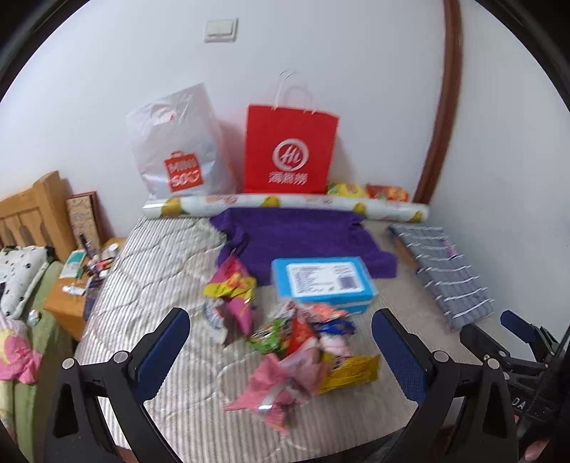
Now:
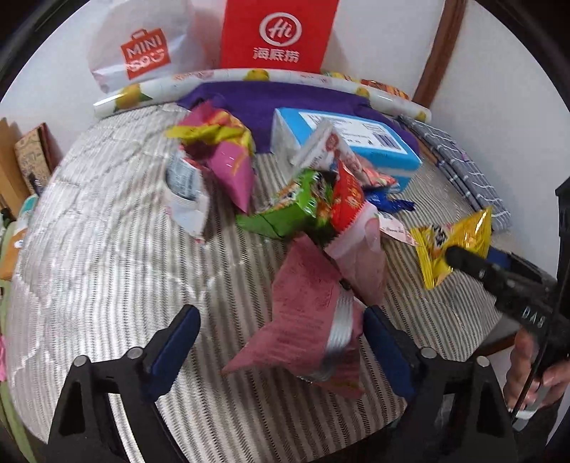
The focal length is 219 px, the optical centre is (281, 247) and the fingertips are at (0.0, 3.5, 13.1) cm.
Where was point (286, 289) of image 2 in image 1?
[256, 379]
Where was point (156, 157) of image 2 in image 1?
[195, 278]
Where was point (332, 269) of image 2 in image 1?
[282, 371]
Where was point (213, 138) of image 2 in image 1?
[229, 295]
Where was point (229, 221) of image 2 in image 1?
[239, 336]
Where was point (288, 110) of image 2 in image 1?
[281, 262]
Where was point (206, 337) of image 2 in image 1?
[219, 394]
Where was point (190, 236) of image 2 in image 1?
[216, 342]
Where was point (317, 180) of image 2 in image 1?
[284, 324]
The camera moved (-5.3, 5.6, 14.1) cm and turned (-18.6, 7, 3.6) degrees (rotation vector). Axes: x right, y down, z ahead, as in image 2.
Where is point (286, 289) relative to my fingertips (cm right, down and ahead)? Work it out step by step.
Match in image 1: (256, 379)
Lens distortion: large, but it has little effect on this depth
With the camera's turn undone = (256, 379) rotated by (18.6, -7, -3.6) degrees = (239, 299)
Disparity in x = 239 - 286 = -47 px
Pixels from centre = 239 - 281 = -42 px
Depth = (focal length × move right - pixels from centre × move ahead) / disparity = (219 × (-5.3) - (-42) × 14.1) / (-47) = (-1160.7 - (-592.2)) / (-47) = -568.5 / (-47) = 12.1 cm
Right of the camera = (x - centre x) × depth / focal length = (286 - 281) × 12.1 / 219 = 0.3 cm
Down from the camera = (y - centre y) × depth / focal length = (289 - 247) × 12.1 / 219 = 2.3 cm
Offset = (right, down, depth) - fingertips = (0.3, 2.3, 12.1) - (0.0, 3.5, 13.1) = (0.3, -1.2, -1.0) cm
Between the fingers? maybe
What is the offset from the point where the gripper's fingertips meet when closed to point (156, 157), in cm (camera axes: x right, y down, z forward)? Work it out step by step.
Match in image 1: (195, 278)
Lens distortion: too large to triangulate
Depth ≈ 21.7 cm
Right of the camera ≈ -15.1 cm
Down from the camera ≈ -10.9 cm
Offset = (right, down, depth) - fingertips = (-15.1, -10.9, 21.7) - (0.0, 3.5, 13.1) = (-15.1, -14.4, 8.6) cm
Between the fingers? no
